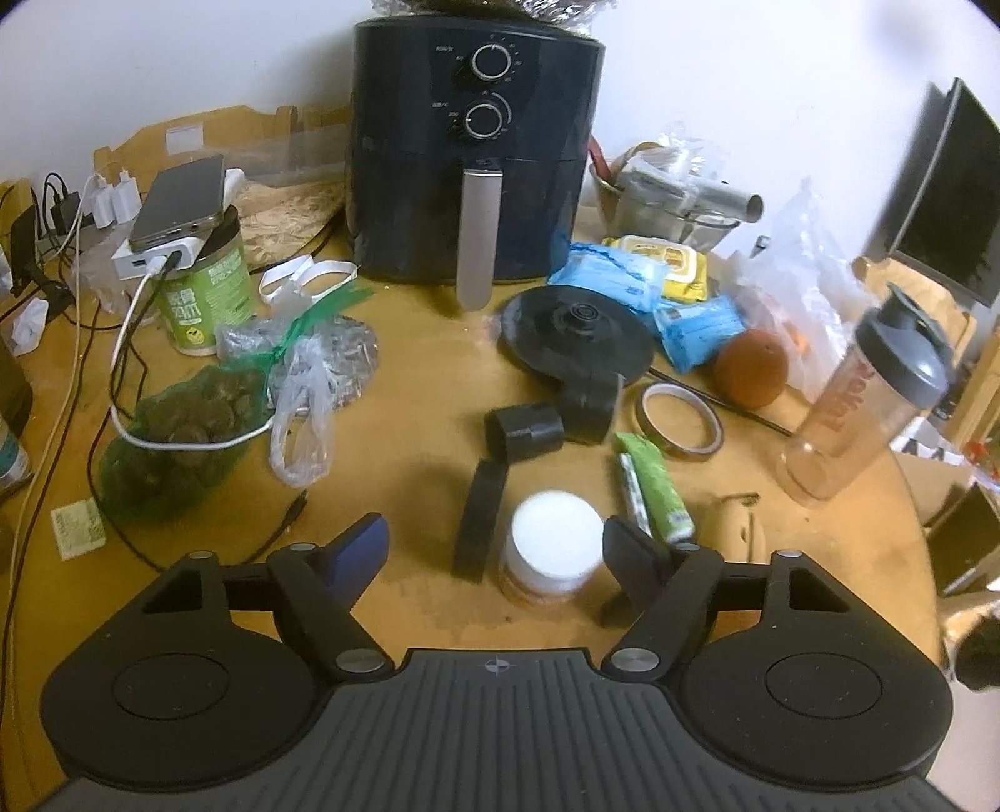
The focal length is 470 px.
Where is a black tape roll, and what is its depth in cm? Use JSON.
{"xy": [519, 432], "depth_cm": 27.1}
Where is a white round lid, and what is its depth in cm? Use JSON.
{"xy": [557, 534], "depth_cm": 22.5}
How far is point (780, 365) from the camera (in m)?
0.319
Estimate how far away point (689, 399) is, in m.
0.341
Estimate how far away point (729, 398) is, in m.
0.352
